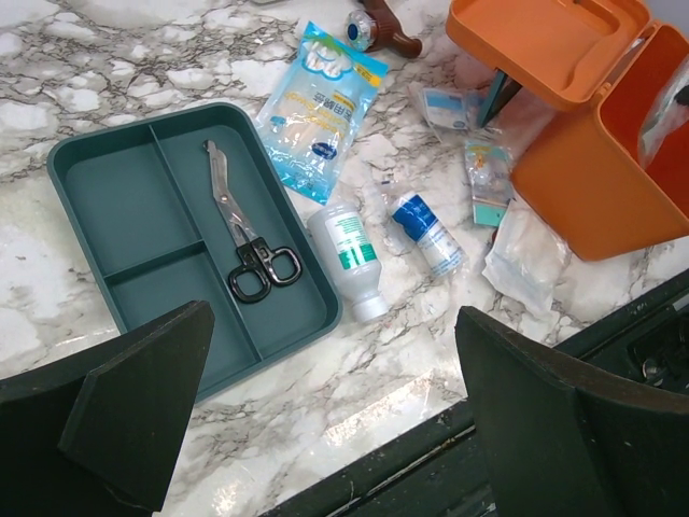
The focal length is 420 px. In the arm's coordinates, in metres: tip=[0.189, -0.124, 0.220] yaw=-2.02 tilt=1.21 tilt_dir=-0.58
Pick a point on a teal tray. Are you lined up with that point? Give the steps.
Teal tray: at (132, 182)
Where the gripper would land if it went straight down: (258, 360)
Offset right in the picture ≈ -0.107 m
Offset up in the picture ≈ 0.139 m
Picture right, in the arm's axes = (cos(yaw), sin(yaw)) = (cos(-2.02), sin(-2.02)) = (-0.434, -0.901)
Picture up, in the arm's axes = (-sin(yaw), cos(yaw)) = (0.901, -0.434)
Move = offset right × picture right + offset up × picture up = -0.107 × (-0.434, -0.901) + 0.139 × (0.901, -0.434) = (0.172, 0.036) m
Target = tip + move = (0.189, -0.124) + (0.172, 0.036) = (0.361, -0.088) m
Distance to move = √(0.172² + 0.036²) = 0.176 m
Lined up (within 0.02 m)? 0.176 ≥ 0.02, so no
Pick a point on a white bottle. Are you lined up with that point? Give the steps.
White bottle: at (336, 226)
Where the gripper would land if it went straight down: (258, 360)
Offset right in the picture ≈ 0.054 m
Offset up in the picture ≈ 0.107 m
Picture right, in the arm's axes = (cos(yaw), sin(yaw)) = (cos(-2.02), sin(-2.02)) = (-0.434, -0.901)
Picture up, in the arm's axes = (-sin(yaw), cos(yaw)) = (0.901, -0.434)
Move = offset right × picture right + offset up × picture up = 0.054 × (-0.434, -0.901) + 0.107 × (0.901, -0.434) = (0.073, -0.095) m
Target = tip + move = (0.189, -0.124) + (0.073, -0.095) = (0.262, -0.219) m
Distance to move = √(0.073² + (-0.095)²) = 0.120 m
Lined up (within 0.02 m)? 0.120 ≥ 0.02, so no
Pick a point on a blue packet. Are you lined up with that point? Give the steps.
Blue packet: at (309, 119)
Where the gripper would land if it went straight down: (258, 360)
Offset right in the picture ≈ 0.034 m
Offset up in the picture ≈ 0.225 m
Picture right, in the arm's axes = (cos(yaw), sin(yaw)) = (cos(-2.02), sin(-2.02)) = (-0.434, -0.901)
Picture up, in the arm's axes = (-sin(yaw), cos(yaw)) = (0.901, -0.434)
Move = offset right × picture right + offset up × picture up = 0.034 × (-0.434, -0.901) + 0.225 × (0.901, -0.434) = (0.188, -0.128) m
Target = tip + move = (0.189, -0.124) + (0.188, -0.128) = (0.377, -0.252) m
Distance to move = √(0.188² + (-0.128)²) = 0.227 m
Lined up (within 0.02 m)? 0.227 ≥ 0.02, so no
